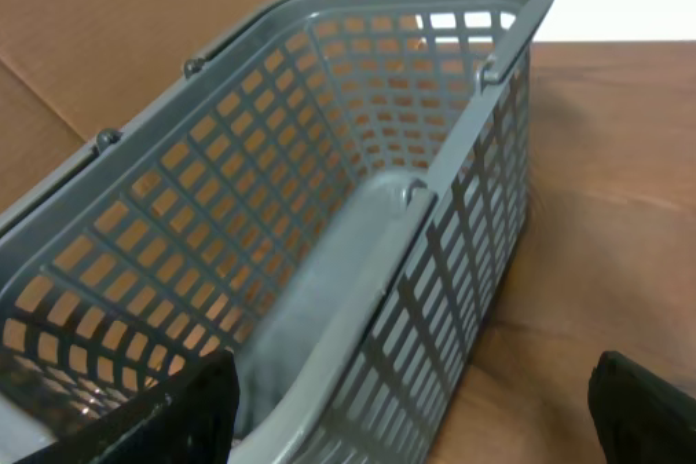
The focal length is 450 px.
To grasp the basket located at 279,225, the jaws have to slide left.
Along where the gripper points, the separation between its tips and the basket located at 279,225 is 369 mm.
